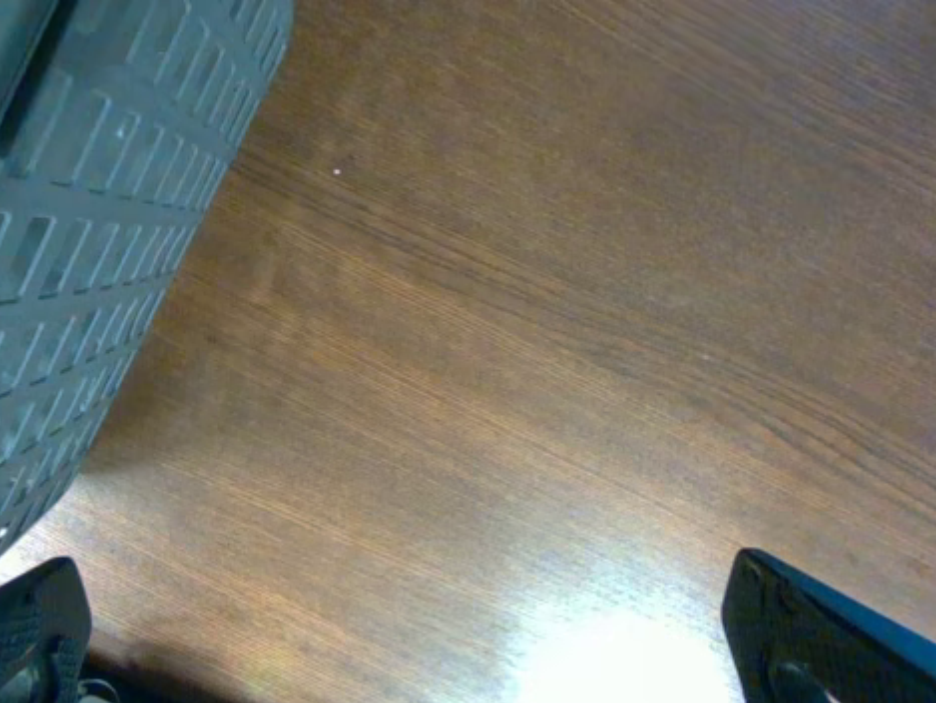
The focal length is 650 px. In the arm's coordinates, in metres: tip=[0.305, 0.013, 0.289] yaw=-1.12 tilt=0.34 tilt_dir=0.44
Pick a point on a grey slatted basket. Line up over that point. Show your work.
Grey slatted basket: pixel (20, 262)
Where the gripper would land: (410, 361)
Offset right in the image ≈ -0.110 m
Offset up in the image ≈ 0.051 m
Image right, in the arm's axes = (cos(yaw), sin(yaw)) = (cos(-1.12), sin(-1.12)) = (0.436, -0.900)
Image up, in the arm's axes = (-sin(yaw), cos(yaw)) = (0.900, 0.436)
Move = offset right × image right + offset up × image up = -0.110 × (0.436, -0.900) + 0.051 × (0.900, 0.436) = (-0.002, 0.121) m
New position = tip + move = (0.305, 0.013) + (-0.002, 0.121) = (0.303, 0.134) m
Distance to move = √((-0.002)² + 0.121²) = 0.121 m
Lined up to begin with (within 0.02 m)? 0.121 ≥ 0.02, so no
